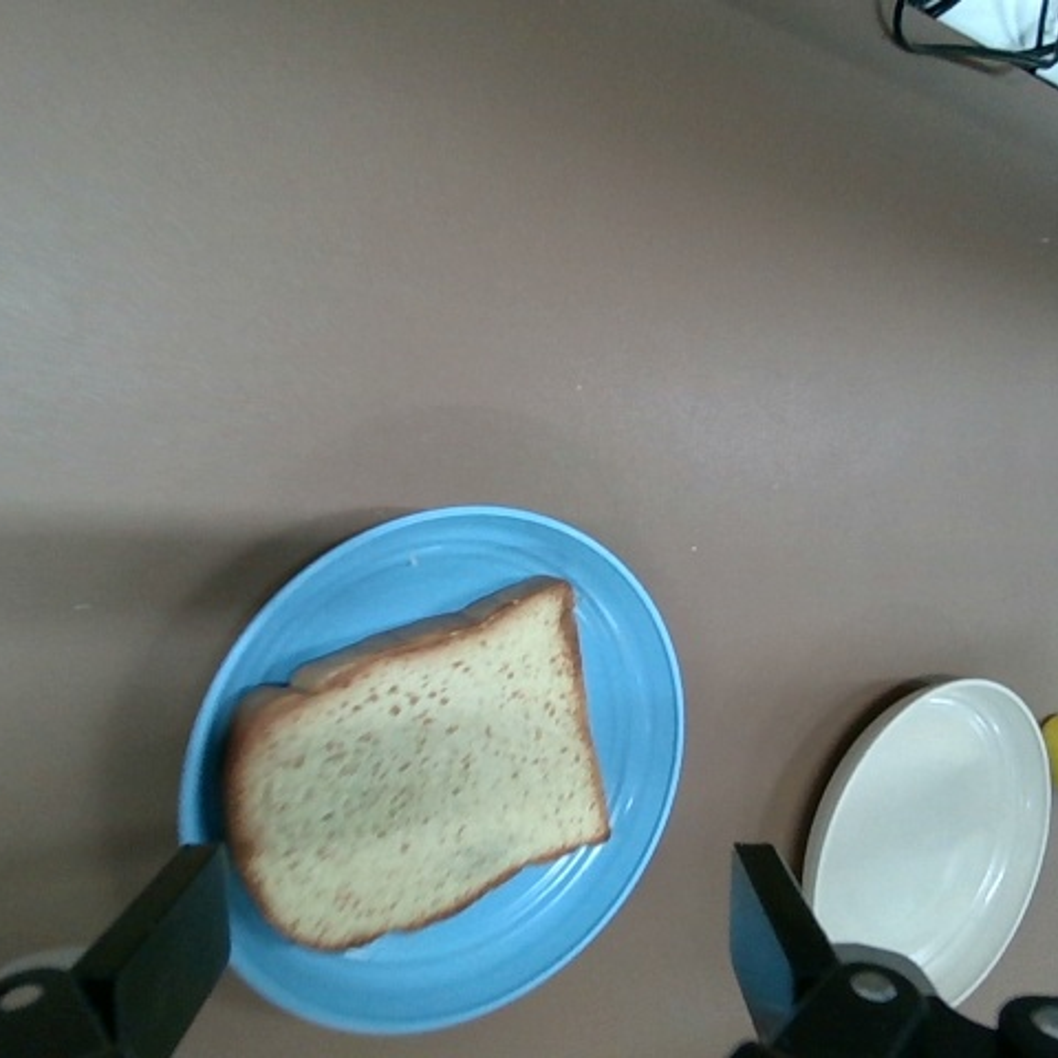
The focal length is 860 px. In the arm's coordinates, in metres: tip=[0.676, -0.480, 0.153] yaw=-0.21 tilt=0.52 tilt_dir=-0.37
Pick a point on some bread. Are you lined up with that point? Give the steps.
Bread: at (417, 770)
Spot straight below the gripper: (288, 656)
Error right in the picture ≈ 0.038 m
Error up in the picture ≈ -0.044 m
Picture right, in the arm's axes = (cos(yaw), sin(yaw)) = (cos(-0.21), sin(-0.21)) = (0.978, -0.208)
Picture up, in the arm's axes = (-sin(yaw), cos(yaw)) = (0.208, 0.978)
Move = error right × picture right + error up × picture up = 0.038 × (0.978, -0.208) + (-0.044) × (0.208, 0.978) = (0.028, -0.051) m
New position = tip + move = (0.676, -0.480) + (0.028, -0.051) = (0.704, -0.531) m
Distance to move = √(0.028² + (-0.051)²) = 0.058 m
Lined up (within 0.02 m)? 0.058 ≥ 0.02, so no
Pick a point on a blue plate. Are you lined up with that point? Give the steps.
Blue plate: at (629, 684)
Spot straight below the gripper: (288, 656)
Error right in the picture ≈ 0.140 m
Error up in the picture ≈ -0.035 m
Picture right, in the arm's axes = (cos(yaw), sin(yaw)) = (cos(-0.21), sin(-0.21)) = (0.978, -0.208)
Picture up, in the arm's axes = (-sin(yaw), cos(yaw)) = (0.208, 0.978)
Move = error right × picture right + error up × picture up = 0.140 × (0.978, -0.208) + (-0.035) × (0.208, 0.978) = (0.130, -0.063) m
New position = tip + move = (0.676, -0.480) + (0.130, -0.063) = (0.806, -0.543) m
Distance to move = √(0.130² + (-0.063)²) = 0.144 m
Lined up (within 0.02 m)? 0.144 ≥ 0.02, so no
